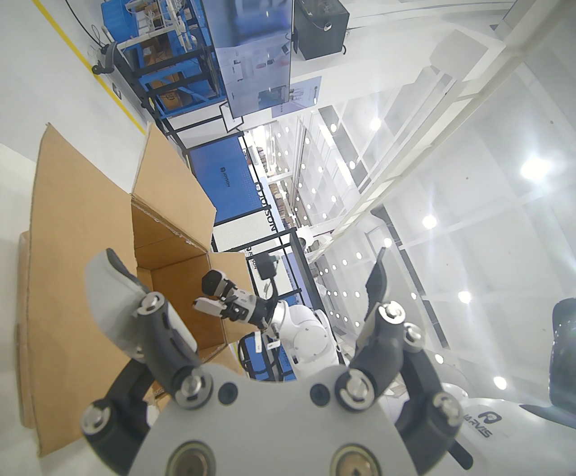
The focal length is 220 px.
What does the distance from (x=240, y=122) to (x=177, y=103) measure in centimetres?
90.3

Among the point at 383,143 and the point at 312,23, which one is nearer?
the point at 312,23

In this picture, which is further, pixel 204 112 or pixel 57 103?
pixel 204 112

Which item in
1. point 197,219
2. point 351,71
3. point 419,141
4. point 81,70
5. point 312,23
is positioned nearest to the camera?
point 197,219

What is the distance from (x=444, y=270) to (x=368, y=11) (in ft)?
16.20

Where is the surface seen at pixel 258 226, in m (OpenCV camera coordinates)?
(-0.264, -0.236, 3.328)

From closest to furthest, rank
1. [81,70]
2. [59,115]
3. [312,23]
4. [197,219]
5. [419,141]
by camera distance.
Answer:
[197,219], [59,115], [81,70], [312,23], [419,141]

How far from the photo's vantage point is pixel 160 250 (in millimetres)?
448

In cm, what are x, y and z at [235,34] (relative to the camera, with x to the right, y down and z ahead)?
(-37.5, -193.4, 191.0)

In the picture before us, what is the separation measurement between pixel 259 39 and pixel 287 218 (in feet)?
15.23

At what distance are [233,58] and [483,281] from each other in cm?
546.6

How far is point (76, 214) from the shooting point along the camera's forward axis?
15.8cm

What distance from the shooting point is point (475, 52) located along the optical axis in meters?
2.77

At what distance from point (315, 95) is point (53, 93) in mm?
3319

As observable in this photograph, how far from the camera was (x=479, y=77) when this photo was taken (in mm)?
3084

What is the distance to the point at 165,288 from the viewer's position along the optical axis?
0.53m

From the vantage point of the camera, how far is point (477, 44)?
273.0 centimetres

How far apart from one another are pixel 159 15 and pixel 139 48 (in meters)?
0.45

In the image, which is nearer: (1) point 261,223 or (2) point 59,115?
(2) point 59,115

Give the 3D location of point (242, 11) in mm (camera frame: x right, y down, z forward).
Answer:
(-288, -2013, 1751)

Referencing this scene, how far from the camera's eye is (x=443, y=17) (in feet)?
9.84

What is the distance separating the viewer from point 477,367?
13.629 feet

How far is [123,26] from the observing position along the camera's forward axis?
6.876 ft
